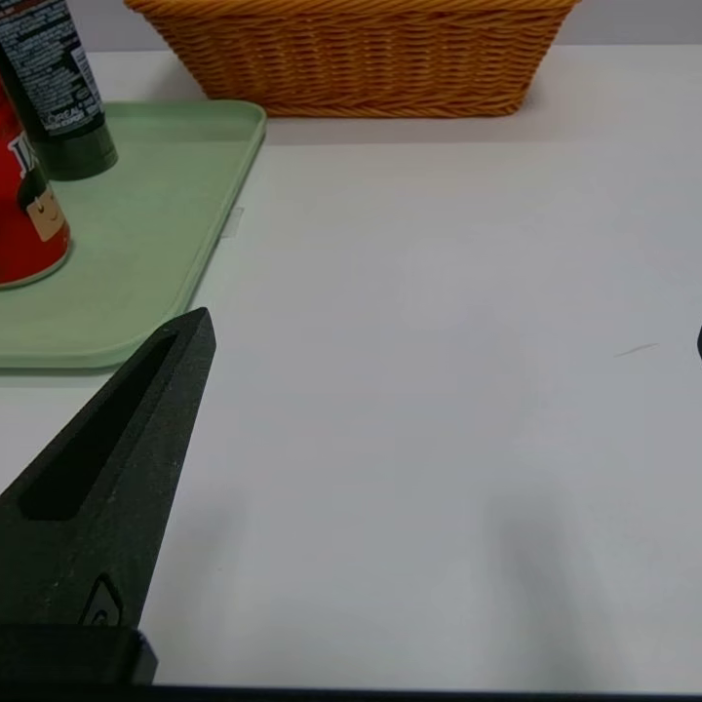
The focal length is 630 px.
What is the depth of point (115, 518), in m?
0.08
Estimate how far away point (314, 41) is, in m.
0.40
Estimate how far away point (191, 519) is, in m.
0.21
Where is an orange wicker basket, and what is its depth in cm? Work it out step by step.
Position in the image: (310, 57)
Edge pixels: (179, 58), (541, 58)
Apparent span = 541 - 179 = 362 px
Real span ≈ 23.9 cm
Depth = focal length * real span / apparent span = 630 * 23.9 / 362 = 41.6 cm
